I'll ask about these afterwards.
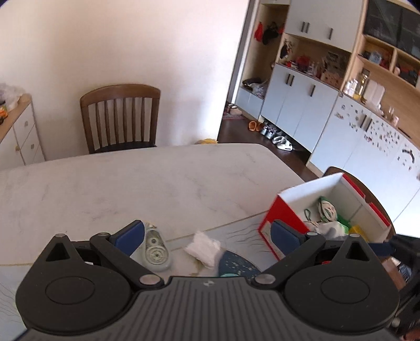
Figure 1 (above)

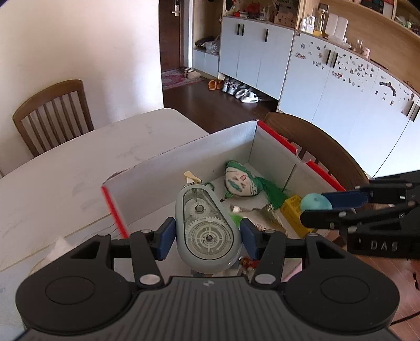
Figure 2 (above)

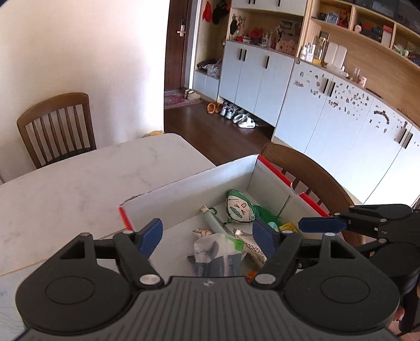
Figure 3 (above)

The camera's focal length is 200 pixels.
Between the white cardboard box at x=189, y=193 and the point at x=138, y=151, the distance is 10.3 inches.
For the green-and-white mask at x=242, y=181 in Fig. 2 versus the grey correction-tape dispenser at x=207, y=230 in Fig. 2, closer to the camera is the grey correction-tape dispenser.
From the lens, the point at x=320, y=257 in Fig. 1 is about 3.2 inches away.
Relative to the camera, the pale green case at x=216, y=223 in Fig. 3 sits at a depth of 13.3 inches.
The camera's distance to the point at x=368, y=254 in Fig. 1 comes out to 2.5 inches.
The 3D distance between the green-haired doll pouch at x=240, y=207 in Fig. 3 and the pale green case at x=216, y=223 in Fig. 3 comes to 2.3 inches.
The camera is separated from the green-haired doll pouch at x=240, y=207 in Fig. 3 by 14.3 inches.
